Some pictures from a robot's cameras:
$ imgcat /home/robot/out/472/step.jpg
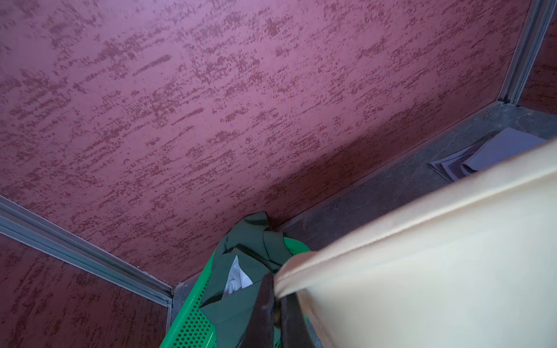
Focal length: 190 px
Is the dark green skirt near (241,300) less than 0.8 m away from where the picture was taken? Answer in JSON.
{"estimate": true}
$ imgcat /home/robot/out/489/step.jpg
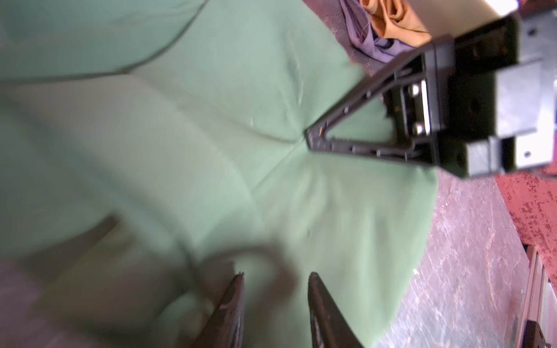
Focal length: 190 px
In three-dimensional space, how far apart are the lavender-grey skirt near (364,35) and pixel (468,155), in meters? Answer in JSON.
{"estimate_m": 0.203}
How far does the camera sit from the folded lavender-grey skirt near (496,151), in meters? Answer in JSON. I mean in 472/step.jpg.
{"estimate_m": 0.454}
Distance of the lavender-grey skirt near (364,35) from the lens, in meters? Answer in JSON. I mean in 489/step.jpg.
{"estimate_m": 0.236}
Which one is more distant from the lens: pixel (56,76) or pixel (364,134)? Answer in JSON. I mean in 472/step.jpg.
{"estimate": "pixel (364,134)"}
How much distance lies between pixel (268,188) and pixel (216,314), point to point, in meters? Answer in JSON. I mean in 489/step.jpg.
{"estimate_m": 0.058}
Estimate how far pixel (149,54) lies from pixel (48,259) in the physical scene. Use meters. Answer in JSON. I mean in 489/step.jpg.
{"estimate_m": 0.096}
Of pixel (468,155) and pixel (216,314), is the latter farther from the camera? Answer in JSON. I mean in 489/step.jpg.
{"estimate": false}
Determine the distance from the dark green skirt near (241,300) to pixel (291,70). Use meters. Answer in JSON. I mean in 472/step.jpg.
{"estimate_m": 0.448}
